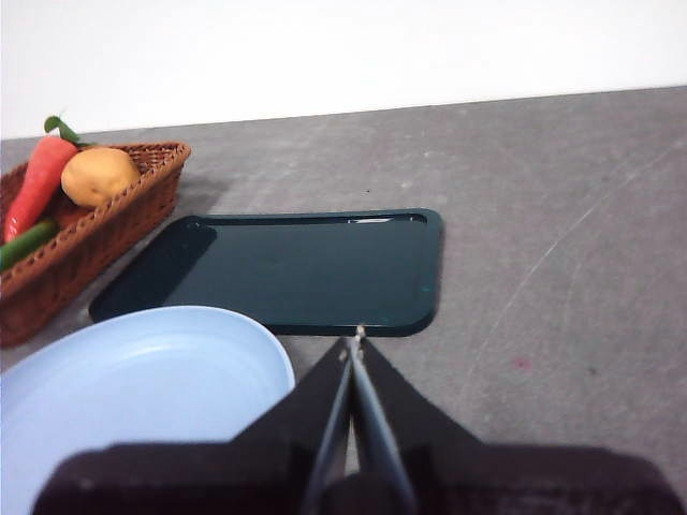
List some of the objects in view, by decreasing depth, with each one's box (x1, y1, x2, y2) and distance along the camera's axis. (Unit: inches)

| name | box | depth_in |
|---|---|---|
| red chili pepper | [3, 136, 78, 242] | 19.6 |
| yellow potato | [61, 147, 140, 208] | 18.8 |
| green cucumber | [0, 219, 59, 271] | 16.9 |
| dark green tray | [90, 209, 442, 336] | 15.0 |
| brown wicker basket | [0, 142, 191, 347] | 13.5 |
| light blue plate | [0, 306, 294, 515] | 12.4 |

